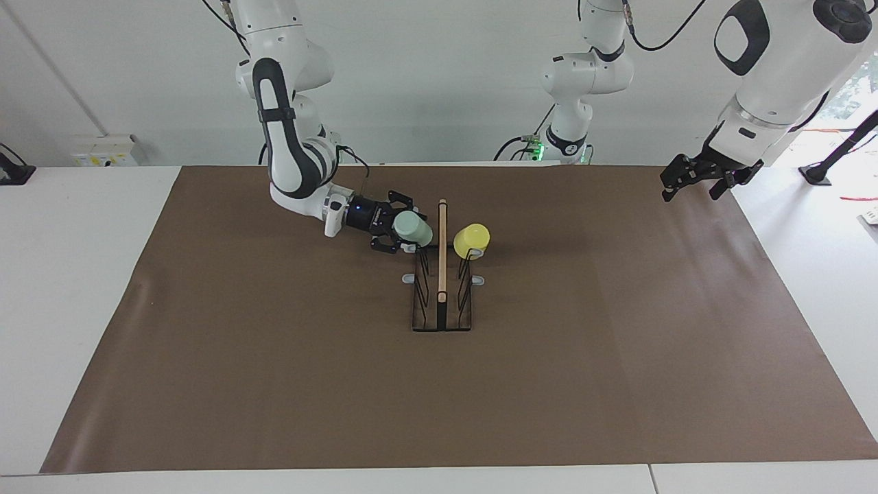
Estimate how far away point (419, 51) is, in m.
1.608
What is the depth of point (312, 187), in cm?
82.7
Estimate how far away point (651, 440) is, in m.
0.815
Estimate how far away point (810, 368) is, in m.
0.914
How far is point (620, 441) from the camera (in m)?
0.813
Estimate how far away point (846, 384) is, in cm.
89.7
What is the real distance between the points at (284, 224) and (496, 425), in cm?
72.0
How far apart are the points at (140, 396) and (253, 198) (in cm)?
54.0
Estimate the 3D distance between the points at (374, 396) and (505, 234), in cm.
52.1
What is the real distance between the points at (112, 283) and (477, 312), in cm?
86.4
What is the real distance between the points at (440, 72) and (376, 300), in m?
1.089
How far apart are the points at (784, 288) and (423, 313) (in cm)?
88.5
